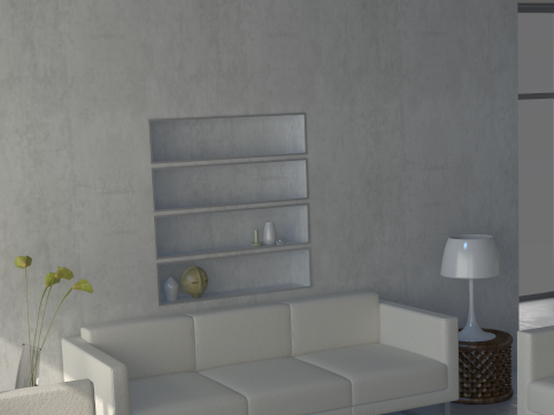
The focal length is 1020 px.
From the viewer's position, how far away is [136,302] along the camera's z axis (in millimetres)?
5327

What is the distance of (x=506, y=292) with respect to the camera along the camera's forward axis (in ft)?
21.2

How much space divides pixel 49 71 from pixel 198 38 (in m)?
0.82

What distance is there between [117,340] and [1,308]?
1.97 feet

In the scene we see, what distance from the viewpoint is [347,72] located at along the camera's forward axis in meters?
5.85

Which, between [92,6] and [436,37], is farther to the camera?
[436,37]

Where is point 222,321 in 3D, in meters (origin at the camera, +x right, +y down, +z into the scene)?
(-0.29, 0.60, 5.30)

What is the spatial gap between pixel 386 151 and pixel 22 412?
2823 millimetres

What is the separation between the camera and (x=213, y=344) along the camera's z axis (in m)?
5.29

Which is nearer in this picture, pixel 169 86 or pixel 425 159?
pixel 169 86

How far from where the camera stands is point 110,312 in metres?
5.26

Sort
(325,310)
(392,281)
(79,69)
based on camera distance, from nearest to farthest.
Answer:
1. (79,69)
2. (325,310)
3. (392,281)

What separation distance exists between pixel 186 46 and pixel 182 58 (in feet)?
0.22

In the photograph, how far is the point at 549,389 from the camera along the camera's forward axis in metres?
4.69

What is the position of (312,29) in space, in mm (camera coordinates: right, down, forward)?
(190, -979, 5726)

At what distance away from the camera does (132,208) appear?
5.29 m

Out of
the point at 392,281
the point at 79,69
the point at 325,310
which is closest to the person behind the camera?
the point at 79,69

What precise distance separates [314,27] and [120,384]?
2377 millimetres

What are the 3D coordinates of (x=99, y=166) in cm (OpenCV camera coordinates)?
(-91, -21, 520)

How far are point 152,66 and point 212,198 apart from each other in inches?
33.5

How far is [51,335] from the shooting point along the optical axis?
5121 mm

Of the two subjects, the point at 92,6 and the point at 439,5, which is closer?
the point at 92,6

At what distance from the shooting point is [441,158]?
6.19m
